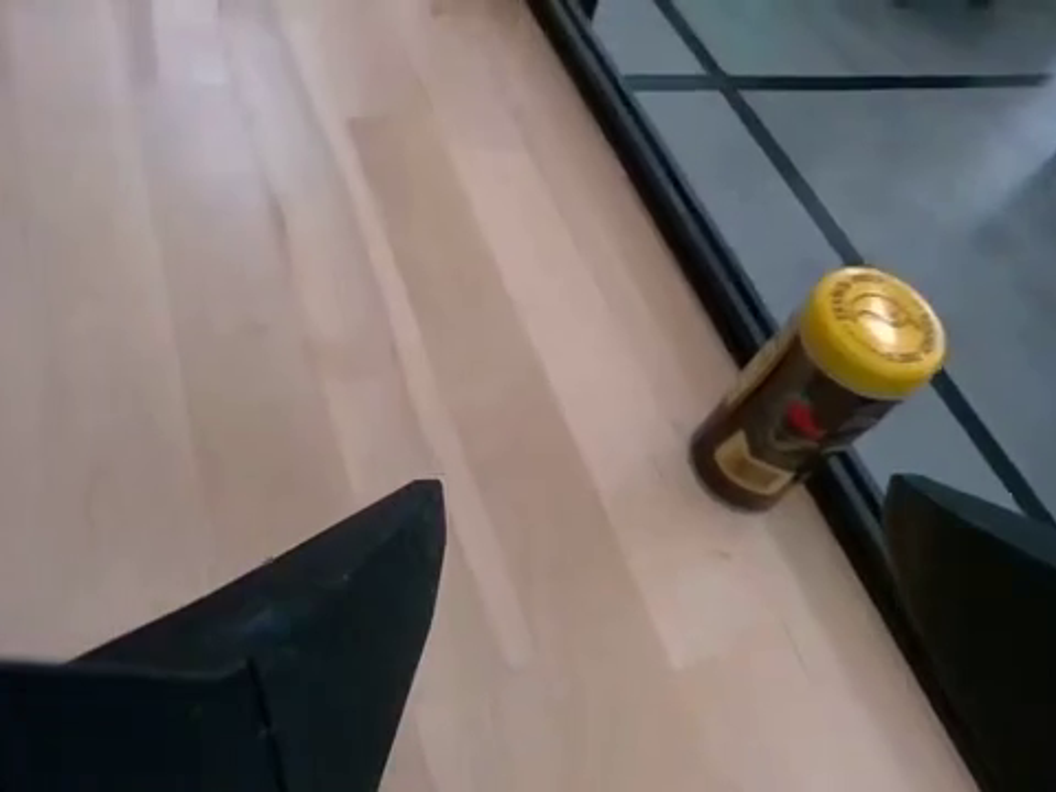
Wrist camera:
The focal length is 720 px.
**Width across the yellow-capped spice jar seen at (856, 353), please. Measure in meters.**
roughly 0.046 meters

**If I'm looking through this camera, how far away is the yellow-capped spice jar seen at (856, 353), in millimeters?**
roughly 230 millimeters

